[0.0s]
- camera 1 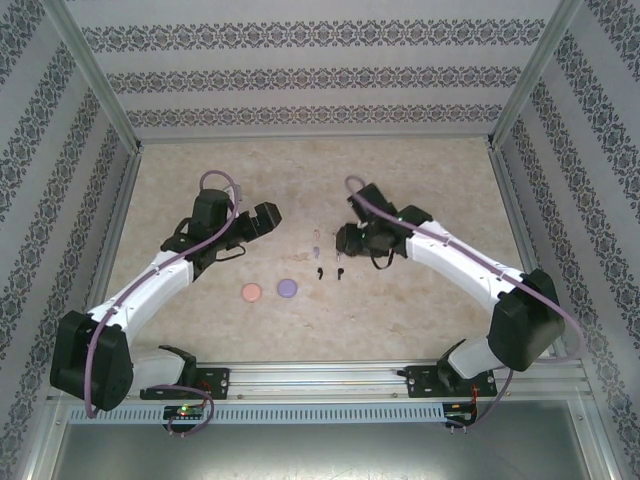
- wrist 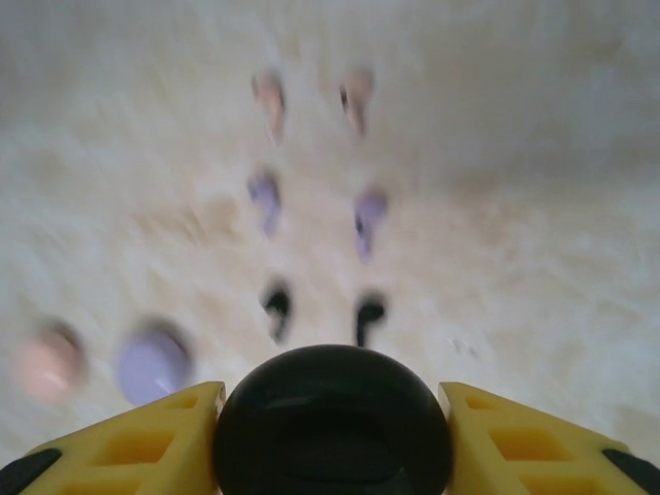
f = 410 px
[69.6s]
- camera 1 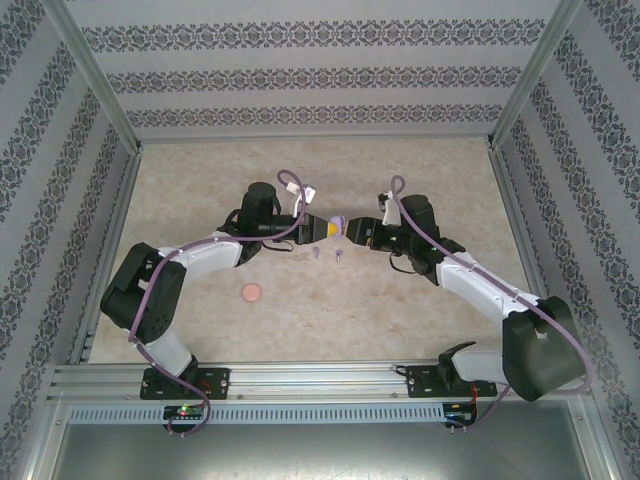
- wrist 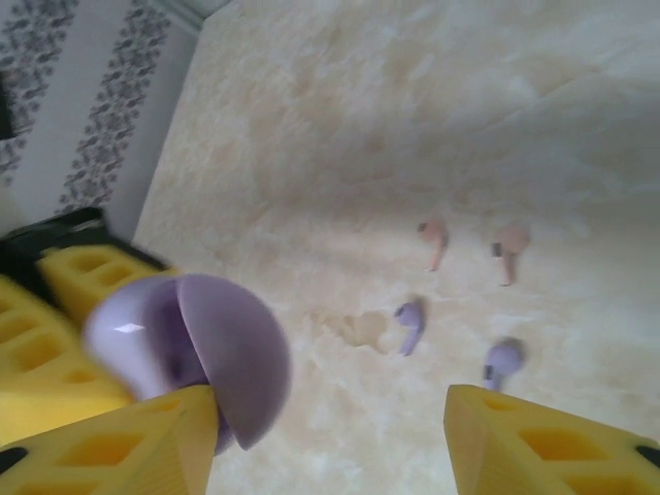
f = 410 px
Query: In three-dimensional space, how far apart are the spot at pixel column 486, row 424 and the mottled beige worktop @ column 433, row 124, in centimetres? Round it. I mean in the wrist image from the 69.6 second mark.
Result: approximately 26 centimeters
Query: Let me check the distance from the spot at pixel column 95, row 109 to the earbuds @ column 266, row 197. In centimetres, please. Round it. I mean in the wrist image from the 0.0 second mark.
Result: approximately 15 centimeters
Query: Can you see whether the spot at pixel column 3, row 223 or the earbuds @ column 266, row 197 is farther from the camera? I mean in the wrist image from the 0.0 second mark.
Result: the spot at pixel column 3, row 223
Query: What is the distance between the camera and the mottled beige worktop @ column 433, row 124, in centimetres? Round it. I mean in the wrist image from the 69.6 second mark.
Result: approximately 29 centimeters
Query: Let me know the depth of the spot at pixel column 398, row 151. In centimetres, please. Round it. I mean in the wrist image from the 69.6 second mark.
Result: approximately 31 centimeters
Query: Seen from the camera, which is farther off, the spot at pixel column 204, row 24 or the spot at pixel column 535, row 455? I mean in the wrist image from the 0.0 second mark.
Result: the spot at pixel column 204, row 24
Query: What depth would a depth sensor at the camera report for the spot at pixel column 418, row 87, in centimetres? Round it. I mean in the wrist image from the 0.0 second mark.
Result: approximately 21 centimeters
